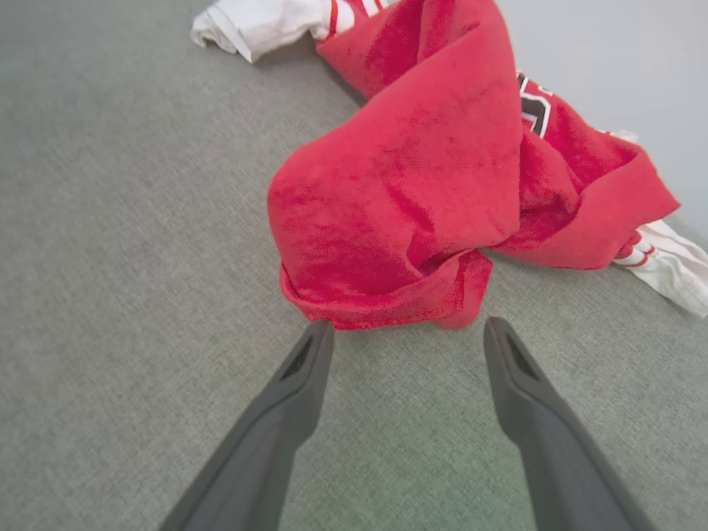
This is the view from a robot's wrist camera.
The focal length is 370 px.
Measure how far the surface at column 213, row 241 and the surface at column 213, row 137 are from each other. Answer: 2.7 in.
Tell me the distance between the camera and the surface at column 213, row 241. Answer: 7.0 in.
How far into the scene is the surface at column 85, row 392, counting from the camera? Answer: 5.8 in.
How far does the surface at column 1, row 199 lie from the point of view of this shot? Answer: 7.3 in.
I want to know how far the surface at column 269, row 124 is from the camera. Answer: 8.6 in.
